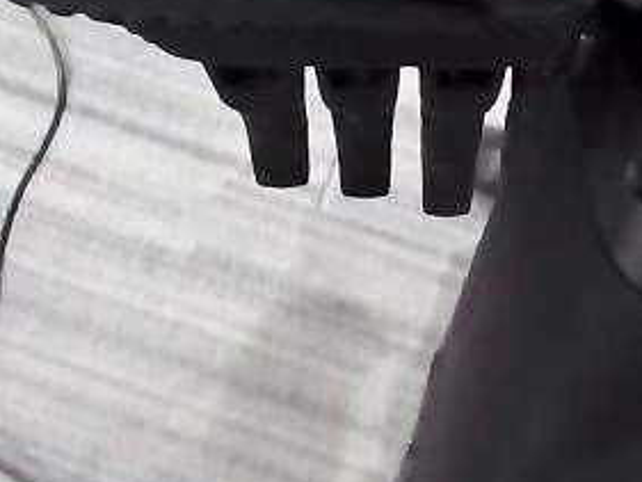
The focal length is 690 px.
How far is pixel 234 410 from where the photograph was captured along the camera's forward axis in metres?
0.616

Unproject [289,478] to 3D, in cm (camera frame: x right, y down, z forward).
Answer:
(-2.5, 20.0, 60.2)

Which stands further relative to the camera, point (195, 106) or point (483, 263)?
point (195, 106)

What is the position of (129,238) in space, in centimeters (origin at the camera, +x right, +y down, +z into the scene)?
(-16.7, -0.3, 65.0)

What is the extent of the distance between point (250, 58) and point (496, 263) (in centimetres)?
3.8

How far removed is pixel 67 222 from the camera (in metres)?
0.662

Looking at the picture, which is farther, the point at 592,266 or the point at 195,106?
the point at 195,106

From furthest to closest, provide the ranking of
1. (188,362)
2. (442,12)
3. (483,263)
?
1. (188,362)
2. (483,263)
3. (442,12)

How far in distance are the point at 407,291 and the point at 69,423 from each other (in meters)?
0.311

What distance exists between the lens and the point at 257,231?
0.628 m

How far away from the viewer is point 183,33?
0.072 m

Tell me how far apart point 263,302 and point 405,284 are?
0.410 ft

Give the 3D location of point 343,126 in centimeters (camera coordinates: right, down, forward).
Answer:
(0.4, -2.1, 12.6)

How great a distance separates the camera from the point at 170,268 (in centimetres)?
64.0

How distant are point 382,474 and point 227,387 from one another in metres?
0.152

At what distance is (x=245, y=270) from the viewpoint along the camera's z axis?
2.055ft

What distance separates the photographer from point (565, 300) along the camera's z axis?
2.79 inches

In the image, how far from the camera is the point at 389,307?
23.55 inches

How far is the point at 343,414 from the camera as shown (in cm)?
59.8

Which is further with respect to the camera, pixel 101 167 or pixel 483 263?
pixel 101 167

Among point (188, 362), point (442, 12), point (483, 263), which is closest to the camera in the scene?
point (442, 12)

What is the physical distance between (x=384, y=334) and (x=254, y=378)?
118mm
